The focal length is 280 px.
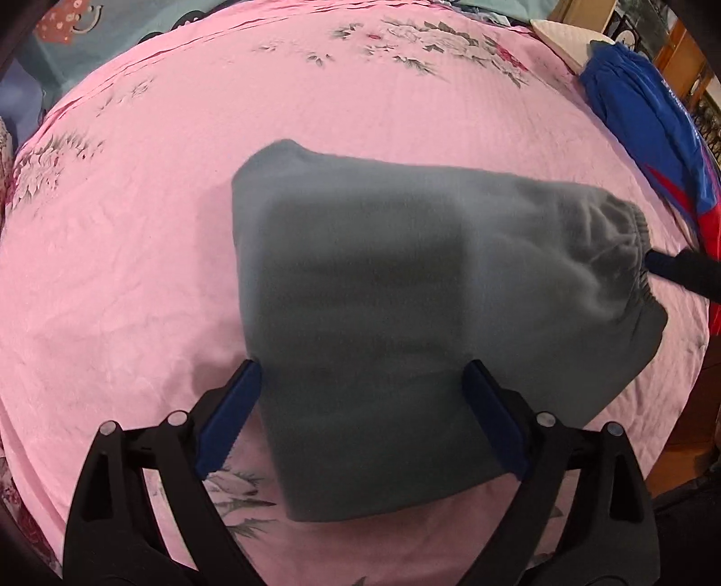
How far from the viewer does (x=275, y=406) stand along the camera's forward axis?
104mm

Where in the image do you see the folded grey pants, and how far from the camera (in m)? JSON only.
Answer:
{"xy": [405, 294], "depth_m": 0.114}

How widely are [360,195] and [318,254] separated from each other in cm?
3.4

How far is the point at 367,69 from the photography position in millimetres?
215

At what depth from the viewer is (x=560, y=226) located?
0.424ft

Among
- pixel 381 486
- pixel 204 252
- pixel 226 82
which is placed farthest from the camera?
pixel 226 82

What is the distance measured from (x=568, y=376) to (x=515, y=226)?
8.4 cm

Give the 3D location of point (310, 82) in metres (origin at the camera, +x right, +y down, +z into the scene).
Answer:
(-0.046, -0.187, 0.201)

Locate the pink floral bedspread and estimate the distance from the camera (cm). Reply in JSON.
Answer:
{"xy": [135, 225], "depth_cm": 14.3}

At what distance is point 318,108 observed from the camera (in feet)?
0.62

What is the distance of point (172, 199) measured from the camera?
151 millimetres

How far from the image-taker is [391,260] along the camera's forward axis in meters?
0.12

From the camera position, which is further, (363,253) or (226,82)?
(226,82)

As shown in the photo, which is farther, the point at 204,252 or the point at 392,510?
the point at 204,252

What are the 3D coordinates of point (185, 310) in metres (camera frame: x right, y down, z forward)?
(-0.095, 0.013, 0.128)

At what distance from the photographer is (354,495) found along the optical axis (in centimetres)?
9.3

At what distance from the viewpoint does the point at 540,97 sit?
0.830ft

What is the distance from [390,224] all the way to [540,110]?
0.31 meters

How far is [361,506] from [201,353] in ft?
0.35
